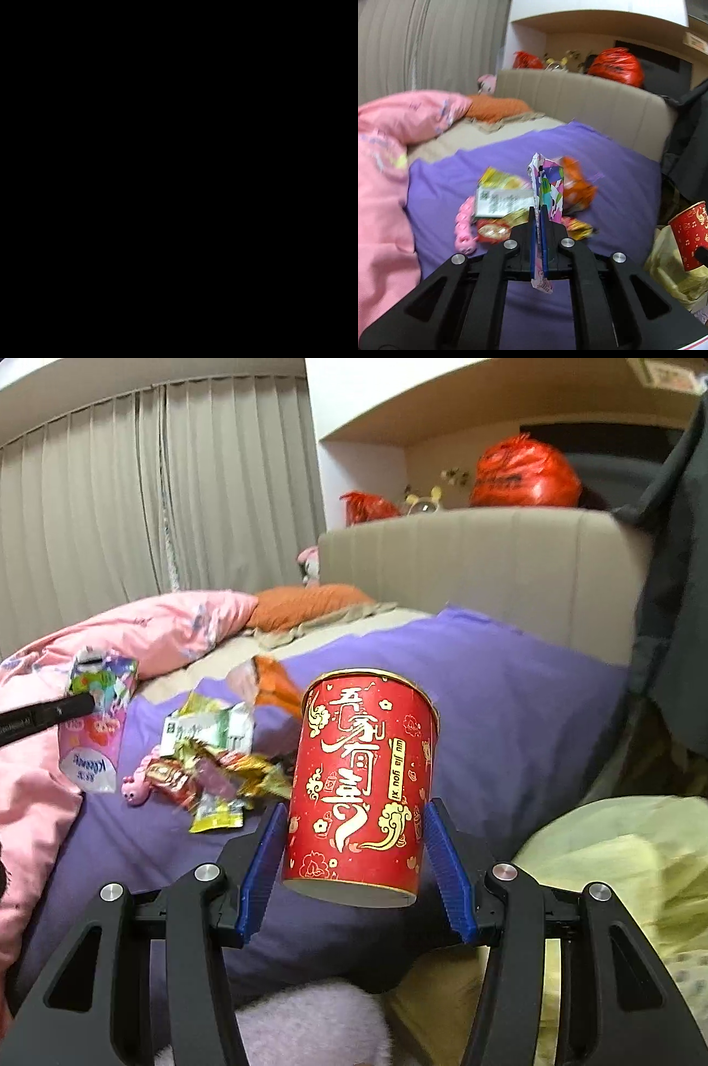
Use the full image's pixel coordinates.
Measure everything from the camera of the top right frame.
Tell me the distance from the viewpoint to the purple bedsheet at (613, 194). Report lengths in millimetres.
420 mm
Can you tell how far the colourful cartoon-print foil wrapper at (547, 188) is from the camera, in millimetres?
138 mm
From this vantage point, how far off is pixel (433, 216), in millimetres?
294 mm
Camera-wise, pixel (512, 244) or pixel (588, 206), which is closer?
pixel (512, 244)
